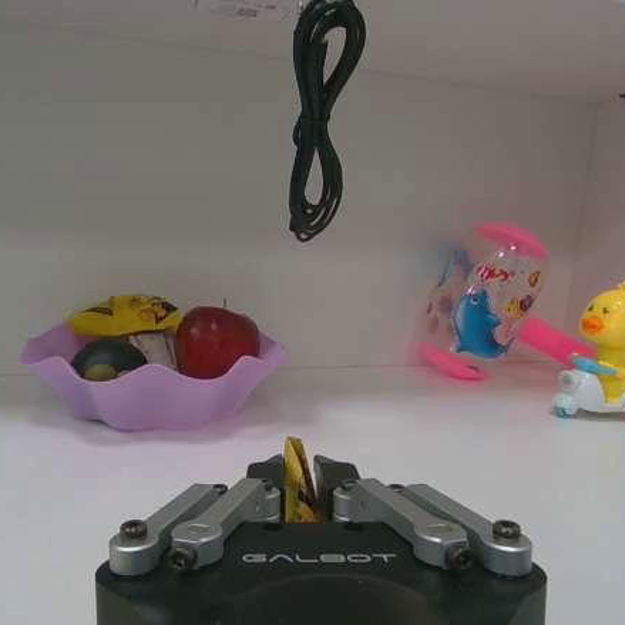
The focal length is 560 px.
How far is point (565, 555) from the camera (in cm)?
28.3
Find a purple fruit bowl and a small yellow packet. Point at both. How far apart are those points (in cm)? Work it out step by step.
Purple fruit bowl: pixel (154, 397), depth ≈ 39.9 cm
Small yellow packet: pixel (131, 313), depth ≈ 47.8 cm
Gap in the image plane ≈ 7.4 cm
Depth gap = 47.8 - 39.9 = 7.9 cm
Distance = √(gap in the image plane² + depth gap²) = √(7.4² + 7.9²) = 10.8 cm
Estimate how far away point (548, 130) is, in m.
0.664
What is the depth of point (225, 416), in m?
0.452
